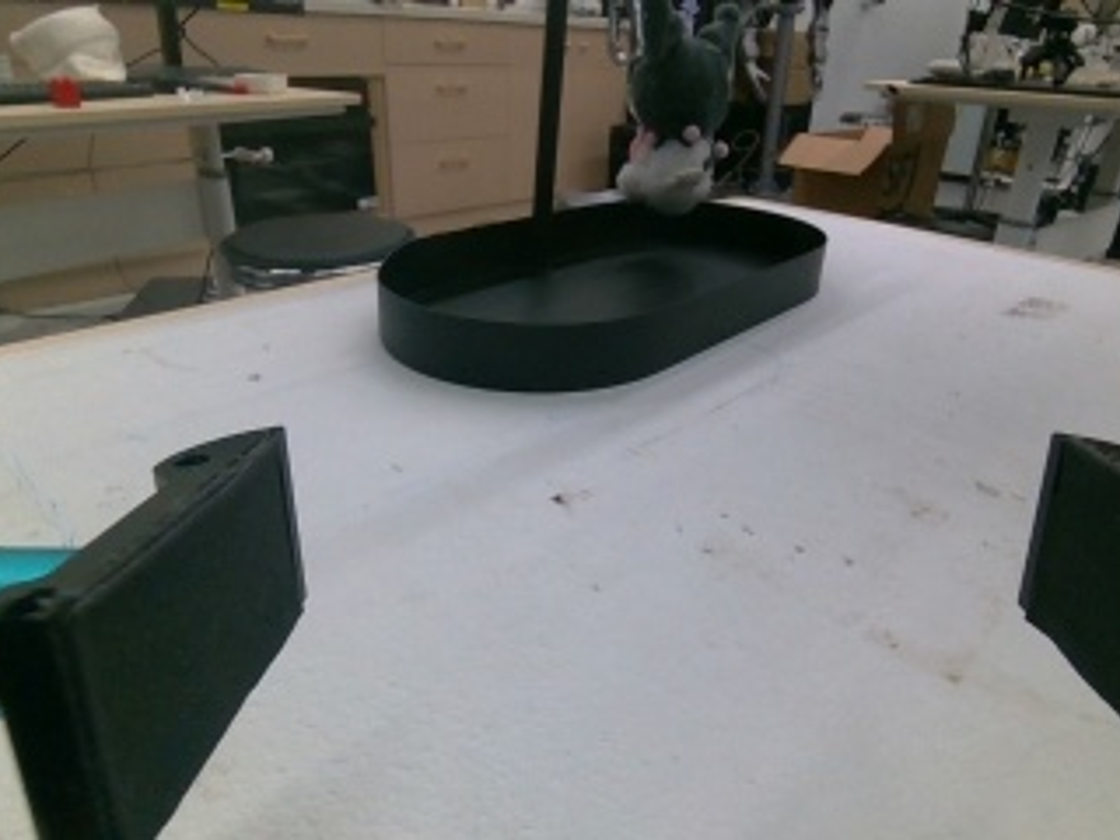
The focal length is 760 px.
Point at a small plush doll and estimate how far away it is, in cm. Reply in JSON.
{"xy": [680, 75], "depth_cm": 44.6}
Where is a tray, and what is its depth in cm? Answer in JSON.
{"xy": [565, 302], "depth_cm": 41.5}
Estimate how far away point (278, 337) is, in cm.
35.8
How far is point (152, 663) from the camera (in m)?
0.065
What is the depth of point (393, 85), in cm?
268.1
